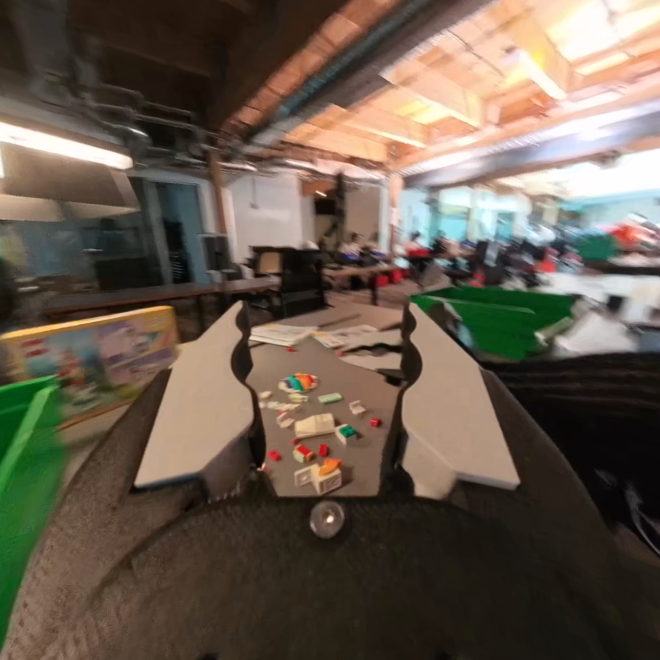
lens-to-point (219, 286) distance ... 2.59 meters
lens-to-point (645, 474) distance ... 0.30 meters
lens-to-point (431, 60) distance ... 3.87 meters
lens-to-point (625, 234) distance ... 3.76 meters
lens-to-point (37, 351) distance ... 0.37 meters
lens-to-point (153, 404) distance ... 0.08 meters
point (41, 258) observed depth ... 4.51 meters
